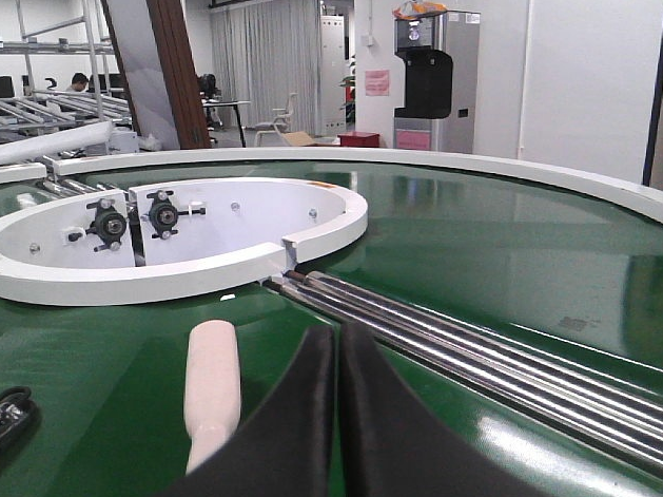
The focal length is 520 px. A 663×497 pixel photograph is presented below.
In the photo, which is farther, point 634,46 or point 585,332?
point 634,46

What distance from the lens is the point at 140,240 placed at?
3.600 feet

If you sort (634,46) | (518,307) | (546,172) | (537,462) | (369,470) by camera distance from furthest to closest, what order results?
(634,46)
(546,172)
(518,307)
(537,462)
(369,470)

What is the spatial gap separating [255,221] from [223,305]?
1.826 ft

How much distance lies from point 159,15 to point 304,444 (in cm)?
209.3

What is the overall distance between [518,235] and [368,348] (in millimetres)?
787

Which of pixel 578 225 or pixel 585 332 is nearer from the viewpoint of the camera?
pixel 585 332

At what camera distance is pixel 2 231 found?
31.83 inches

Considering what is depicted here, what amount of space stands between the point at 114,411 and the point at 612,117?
10.984 feet

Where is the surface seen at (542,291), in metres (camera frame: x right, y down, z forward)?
(0.251, 0.051, 0.625)

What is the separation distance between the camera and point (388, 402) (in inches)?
3.39

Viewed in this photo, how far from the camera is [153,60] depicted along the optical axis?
1982 mm

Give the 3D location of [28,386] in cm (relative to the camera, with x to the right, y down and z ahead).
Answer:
(-26.6, 12.1, 46.6)

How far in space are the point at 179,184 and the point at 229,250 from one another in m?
0.181

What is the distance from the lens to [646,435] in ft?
1.253

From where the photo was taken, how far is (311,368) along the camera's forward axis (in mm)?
99

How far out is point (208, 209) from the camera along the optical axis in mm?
1148

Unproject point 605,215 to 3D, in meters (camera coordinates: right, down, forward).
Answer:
(0.495, -0.060, 0.944)

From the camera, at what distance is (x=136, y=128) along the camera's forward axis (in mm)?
2348

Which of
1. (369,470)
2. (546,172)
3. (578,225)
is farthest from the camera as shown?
(546,172)

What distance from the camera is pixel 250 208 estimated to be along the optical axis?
1.153 meters

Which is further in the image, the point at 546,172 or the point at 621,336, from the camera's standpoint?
the point at 546,172

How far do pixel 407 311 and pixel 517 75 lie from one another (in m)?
3.271
